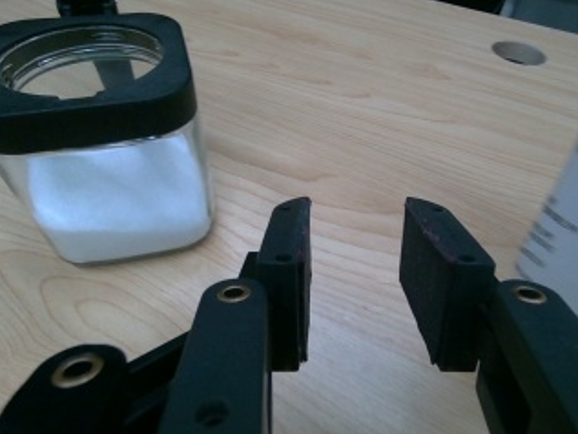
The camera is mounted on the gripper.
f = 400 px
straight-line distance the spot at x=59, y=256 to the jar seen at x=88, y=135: 73 millimetres
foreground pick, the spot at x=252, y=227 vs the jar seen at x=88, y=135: the jar seen at x=88, y=135
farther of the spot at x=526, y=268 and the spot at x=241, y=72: the spot at x=241, y=72
